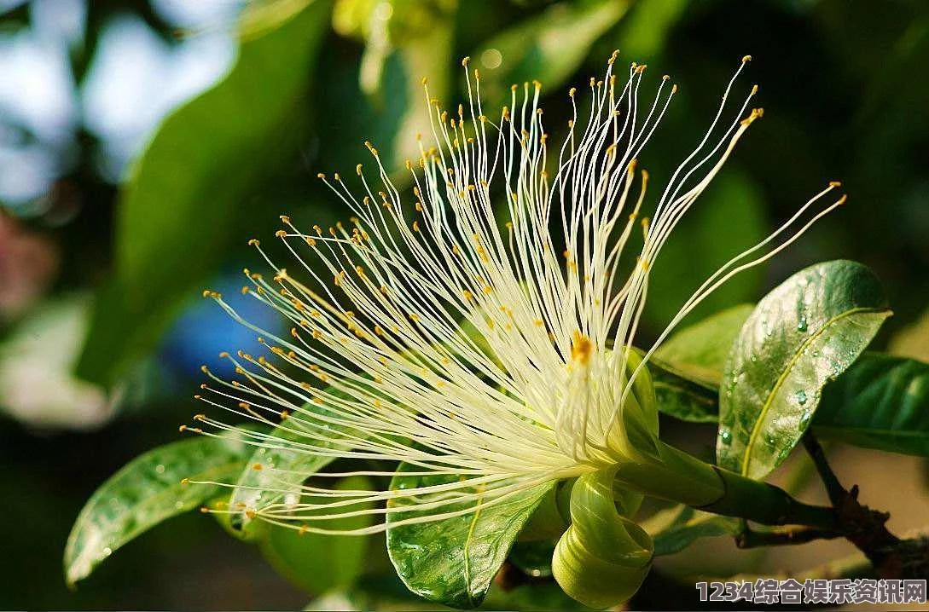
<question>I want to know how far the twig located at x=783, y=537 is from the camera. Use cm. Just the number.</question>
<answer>21.5</answer>
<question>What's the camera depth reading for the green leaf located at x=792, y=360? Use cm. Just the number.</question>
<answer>20.9</answer>
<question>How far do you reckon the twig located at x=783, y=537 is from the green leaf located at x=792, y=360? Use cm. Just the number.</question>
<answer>2.6</answer>
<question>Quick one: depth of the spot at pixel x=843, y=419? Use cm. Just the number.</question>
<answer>22.2</answer>
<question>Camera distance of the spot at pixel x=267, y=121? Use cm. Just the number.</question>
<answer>32.3</answer>
